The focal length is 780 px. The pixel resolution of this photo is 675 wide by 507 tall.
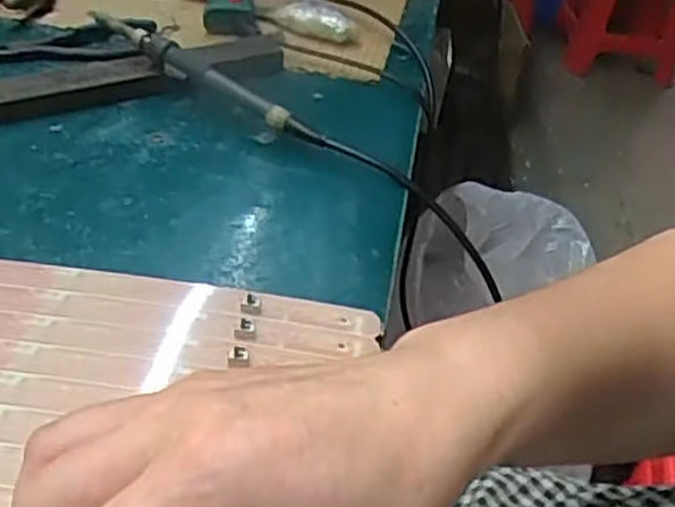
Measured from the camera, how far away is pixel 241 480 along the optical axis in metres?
0.193

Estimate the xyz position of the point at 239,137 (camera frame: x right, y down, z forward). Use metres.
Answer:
(-0.062, -0.074, 0.495)

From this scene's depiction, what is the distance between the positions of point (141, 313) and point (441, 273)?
2.190ft

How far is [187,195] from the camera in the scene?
0.444 metres

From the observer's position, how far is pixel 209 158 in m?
0.479

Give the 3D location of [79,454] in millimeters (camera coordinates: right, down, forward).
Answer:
(-72, 56, 219)

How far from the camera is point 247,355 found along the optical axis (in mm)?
330

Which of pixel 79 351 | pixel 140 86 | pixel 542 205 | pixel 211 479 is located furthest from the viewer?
pixel 542 205

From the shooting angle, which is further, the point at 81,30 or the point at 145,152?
the point at 81,30

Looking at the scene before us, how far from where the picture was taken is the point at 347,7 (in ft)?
2.187

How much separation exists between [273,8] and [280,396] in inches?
20.40

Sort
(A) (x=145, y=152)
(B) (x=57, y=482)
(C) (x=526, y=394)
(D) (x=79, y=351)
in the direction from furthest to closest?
(A) (x=145, y=152) → (D) (x=79, y=351) → (C) (x=526, y=394) → (B) (x=57, y=482)

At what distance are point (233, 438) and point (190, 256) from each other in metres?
0.211

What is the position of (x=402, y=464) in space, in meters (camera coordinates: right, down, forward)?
(0.017, 0.056, 0.209)

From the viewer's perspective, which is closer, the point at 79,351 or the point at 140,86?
the point at 79,351

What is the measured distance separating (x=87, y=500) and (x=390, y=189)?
0.984ft

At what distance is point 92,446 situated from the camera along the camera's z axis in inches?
8.63

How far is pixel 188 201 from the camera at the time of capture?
439 millimetres

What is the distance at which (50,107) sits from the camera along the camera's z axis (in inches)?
19.64

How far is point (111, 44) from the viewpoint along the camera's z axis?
57.6 centimetres

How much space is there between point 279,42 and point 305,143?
0.536 feet

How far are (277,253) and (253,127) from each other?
12.2 centimetres

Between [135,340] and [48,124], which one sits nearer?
[135,340]
